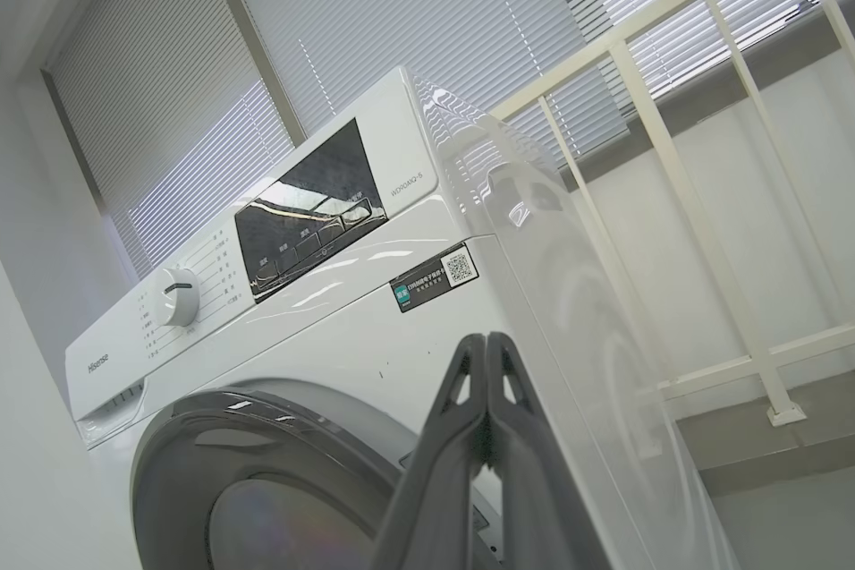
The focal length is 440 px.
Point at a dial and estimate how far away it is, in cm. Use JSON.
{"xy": [179, 296], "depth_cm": 38.8}
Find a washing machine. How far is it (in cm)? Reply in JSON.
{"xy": [330, 330], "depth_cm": 33.0}
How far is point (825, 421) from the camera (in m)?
0.932
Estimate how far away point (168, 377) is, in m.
0.435
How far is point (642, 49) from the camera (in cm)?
97.5
